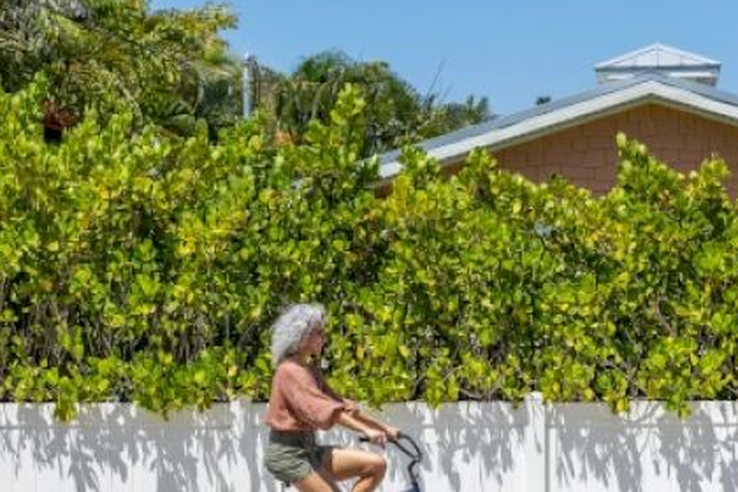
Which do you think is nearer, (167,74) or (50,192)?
(50,192)

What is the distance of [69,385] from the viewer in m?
10.3

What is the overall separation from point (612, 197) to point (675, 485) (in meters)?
1.90

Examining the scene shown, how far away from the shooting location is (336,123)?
1043 cm

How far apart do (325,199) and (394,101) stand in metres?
37.8

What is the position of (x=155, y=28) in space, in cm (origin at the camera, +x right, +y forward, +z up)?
(-424, 3205, 431)

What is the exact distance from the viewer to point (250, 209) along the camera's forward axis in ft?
33.9

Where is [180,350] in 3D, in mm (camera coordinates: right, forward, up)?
(-1245, 10585, -689)

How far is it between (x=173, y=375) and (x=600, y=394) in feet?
9.06

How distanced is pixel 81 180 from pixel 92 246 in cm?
44

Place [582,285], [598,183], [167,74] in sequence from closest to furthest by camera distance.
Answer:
[582,285] → [598,183] → [167,74]

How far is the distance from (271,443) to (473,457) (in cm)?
213

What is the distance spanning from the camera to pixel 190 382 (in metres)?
10.2

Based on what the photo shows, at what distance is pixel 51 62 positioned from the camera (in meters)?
23.5

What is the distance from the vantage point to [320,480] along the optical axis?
27.9 ft

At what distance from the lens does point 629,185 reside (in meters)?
10.4

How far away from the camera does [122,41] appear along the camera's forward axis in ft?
82.9

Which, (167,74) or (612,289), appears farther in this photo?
(167,74)

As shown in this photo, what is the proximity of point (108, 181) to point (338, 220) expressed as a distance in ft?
4.85

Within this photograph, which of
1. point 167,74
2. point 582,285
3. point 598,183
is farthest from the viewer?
point 167,74

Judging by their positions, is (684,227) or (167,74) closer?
(684,227)

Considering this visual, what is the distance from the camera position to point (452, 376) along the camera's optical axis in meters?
10.3

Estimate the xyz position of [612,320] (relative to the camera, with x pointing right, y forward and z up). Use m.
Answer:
(1.57, 10.36, -0.48)
